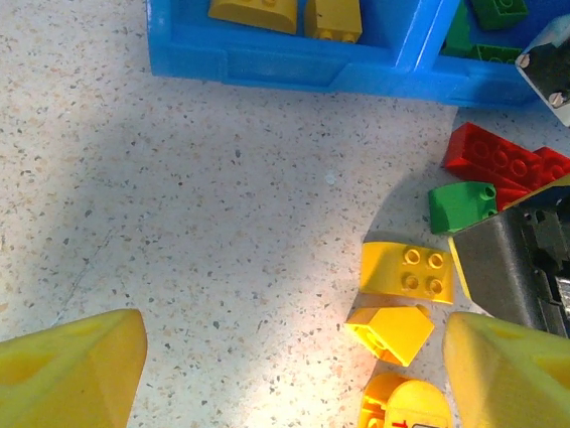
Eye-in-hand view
Prompt: If the camera pans steadily, which direction, right or left, keeps the red lego @ (x=481, y=156) in view the longest?
Response: right

Prompt: If you reflected this image in a mirror held along its side edge, would the reflection show the yellow brick @ (x=331, y=13) to the left or right of the red lego @ (x=481, y=156)?
Response: right

